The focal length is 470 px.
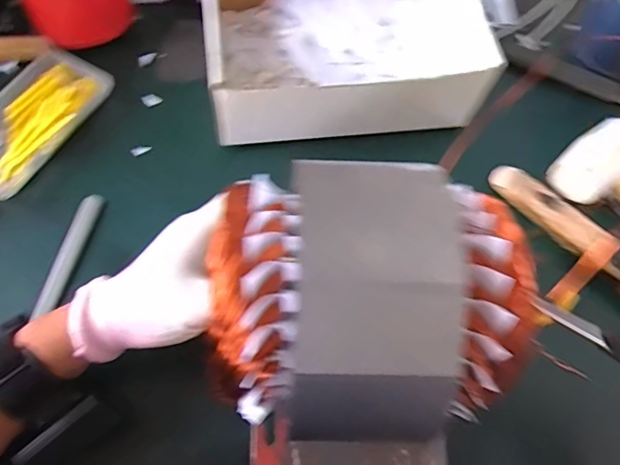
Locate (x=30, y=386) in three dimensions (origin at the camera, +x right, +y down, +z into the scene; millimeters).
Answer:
(-179, 99, 292)

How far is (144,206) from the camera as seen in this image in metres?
0.44

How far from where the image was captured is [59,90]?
0.45 metres

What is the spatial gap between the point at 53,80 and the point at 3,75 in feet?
0.19

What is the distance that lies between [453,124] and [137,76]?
327mm

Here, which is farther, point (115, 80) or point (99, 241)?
point (115, 80)

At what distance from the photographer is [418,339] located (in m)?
0.22

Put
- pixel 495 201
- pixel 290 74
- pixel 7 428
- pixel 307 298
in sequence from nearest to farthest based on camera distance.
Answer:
pixel 307 298
pixel 495 201
pixel 7 428
pixel 290 74

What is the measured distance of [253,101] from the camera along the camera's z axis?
0.41m

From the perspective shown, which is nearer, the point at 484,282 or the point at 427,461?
the point at 484,282

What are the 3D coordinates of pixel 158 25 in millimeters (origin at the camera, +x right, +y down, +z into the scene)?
(-171, -233, 520)

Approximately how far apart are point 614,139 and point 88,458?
0.50 m

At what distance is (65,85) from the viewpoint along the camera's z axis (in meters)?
0.45

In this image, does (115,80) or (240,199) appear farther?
(115,80)

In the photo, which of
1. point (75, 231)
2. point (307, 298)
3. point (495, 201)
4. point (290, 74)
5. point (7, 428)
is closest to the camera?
point (307, 298)

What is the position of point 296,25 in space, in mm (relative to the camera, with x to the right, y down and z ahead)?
(-14, -208, 474)

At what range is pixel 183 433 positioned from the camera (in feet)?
1.24

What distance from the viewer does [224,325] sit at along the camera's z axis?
21.2cm

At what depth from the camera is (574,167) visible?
0.44 meters

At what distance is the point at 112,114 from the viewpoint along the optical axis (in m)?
0.46

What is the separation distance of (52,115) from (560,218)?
478 millimetres

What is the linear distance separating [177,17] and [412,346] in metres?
0.47

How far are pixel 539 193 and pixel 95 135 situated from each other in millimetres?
421
